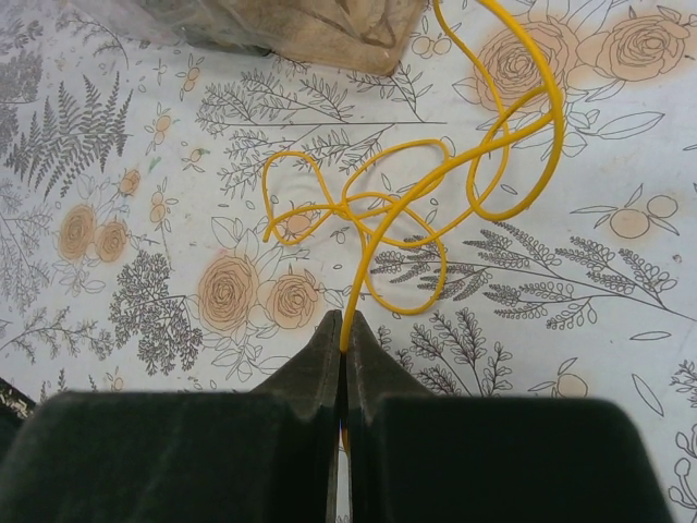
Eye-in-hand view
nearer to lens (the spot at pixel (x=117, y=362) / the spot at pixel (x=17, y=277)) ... spot at pixel (x=117, y=362)
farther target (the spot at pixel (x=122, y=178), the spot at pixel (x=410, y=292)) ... spot at pixel (x=122, y=178)
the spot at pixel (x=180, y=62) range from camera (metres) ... 0.28
